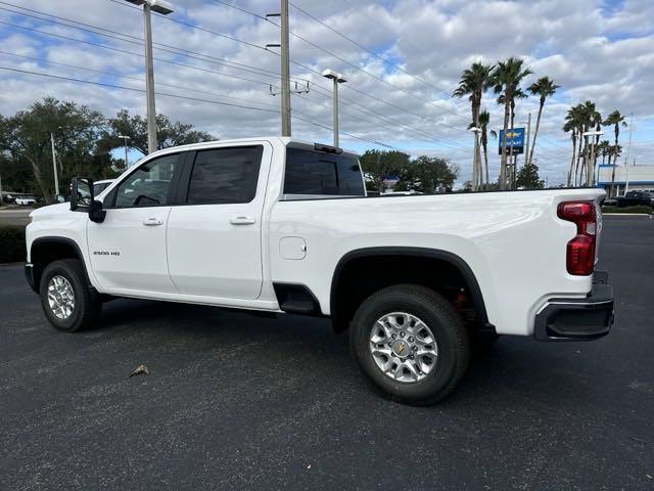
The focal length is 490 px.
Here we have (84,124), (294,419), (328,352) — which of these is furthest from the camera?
(84,124)

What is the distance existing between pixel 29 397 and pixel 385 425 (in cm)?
266

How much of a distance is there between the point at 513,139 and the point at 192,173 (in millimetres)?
41086

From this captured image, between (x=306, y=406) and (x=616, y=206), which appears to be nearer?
(x=306, y=406)

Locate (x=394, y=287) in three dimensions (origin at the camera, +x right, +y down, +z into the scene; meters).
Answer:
(0.49, 0.30, 3.49)

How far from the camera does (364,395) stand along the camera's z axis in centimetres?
365

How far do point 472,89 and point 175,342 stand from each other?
144ft

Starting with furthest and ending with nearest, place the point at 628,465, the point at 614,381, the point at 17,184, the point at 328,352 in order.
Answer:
the point at 17,184, the point at 328,352, the point at 614,381, the point at 628,465

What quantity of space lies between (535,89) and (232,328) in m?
51.7

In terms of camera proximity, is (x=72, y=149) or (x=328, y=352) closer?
(x=328, y=352)

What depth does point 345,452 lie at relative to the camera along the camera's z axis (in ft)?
9.36

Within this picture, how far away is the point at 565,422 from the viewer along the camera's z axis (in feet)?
10.5

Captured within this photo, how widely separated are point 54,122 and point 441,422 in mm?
67621

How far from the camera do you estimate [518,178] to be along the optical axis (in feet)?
162

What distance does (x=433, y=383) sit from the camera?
3.32 m

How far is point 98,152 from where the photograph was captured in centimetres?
6506

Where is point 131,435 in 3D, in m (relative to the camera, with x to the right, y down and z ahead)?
(-1.24, 1.20, 3.07)

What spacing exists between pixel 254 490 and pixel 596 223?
249cm

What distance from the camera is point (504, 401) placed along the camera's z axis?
3.54m

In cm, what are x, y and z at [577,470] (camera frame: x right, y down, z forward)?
(138, 123, 266)

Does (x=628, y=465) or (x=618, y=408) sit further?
(x=618, y=408)

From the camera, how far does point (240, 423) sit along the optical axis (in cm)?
321

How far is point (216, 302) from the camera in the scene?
14.2 ft
